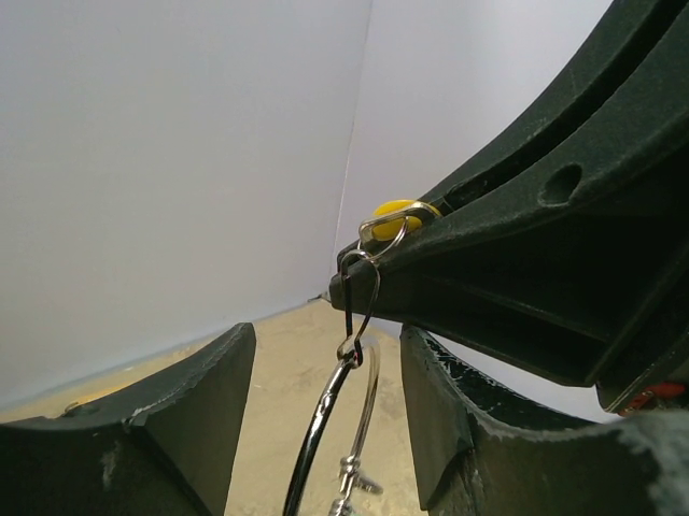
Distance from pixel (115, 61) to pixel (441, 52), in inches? 19.1 in.
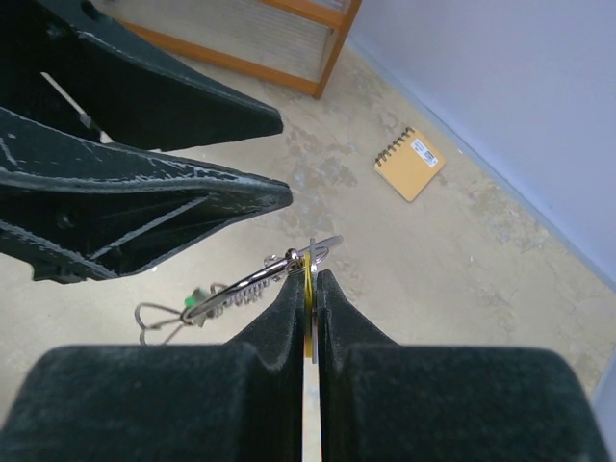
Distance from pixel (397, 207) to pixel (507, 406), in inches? 22.4 in.
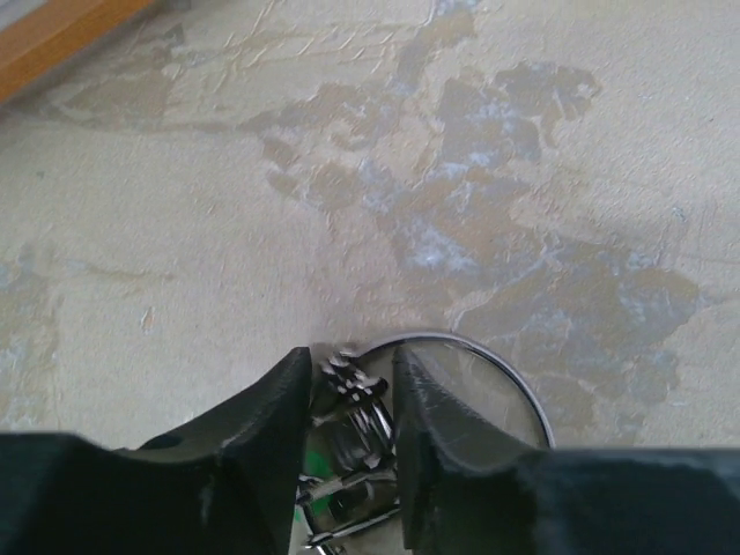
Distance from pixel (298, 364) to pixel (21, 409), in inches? 4.4 in.
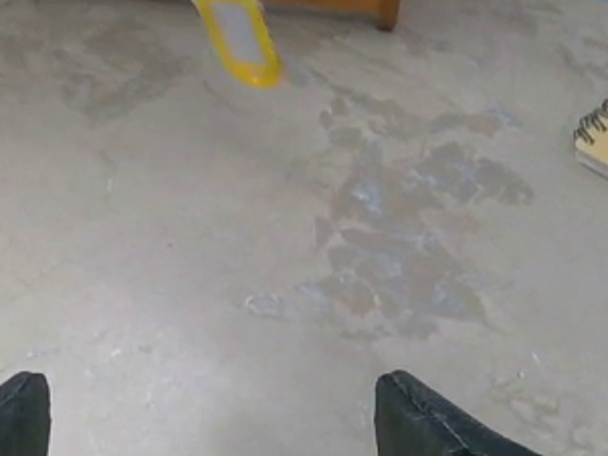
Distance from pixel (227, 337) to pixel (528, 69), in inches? 10.3 in.
